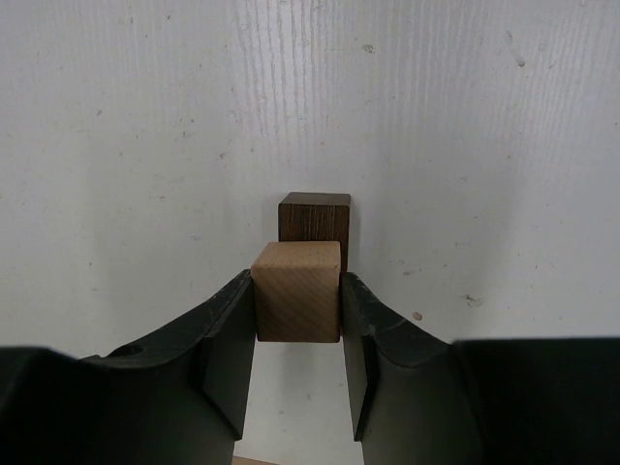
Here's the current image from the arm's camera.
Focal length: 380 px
distance from camera to the spot at [38, 283] = 21.2 centimetres
distant one of the spot at [222, 19], the spot at [549, 333] = the spot at [549, 333]
camera range to the spot at [151, 30] = 16.8 centimetres
depth reading for the spot at [546, 335] = 18.9 centimetres
nearer of the spot at [325, 202] and the spot at [299, 170] = the spot at [325, 202]
the spot at [546, 335] to the spot at [222, 19] straight line = 21.5 centimetres
3D distance between the spot at [151, 30] and the spot at [325, 202] = 11.1 centimetres
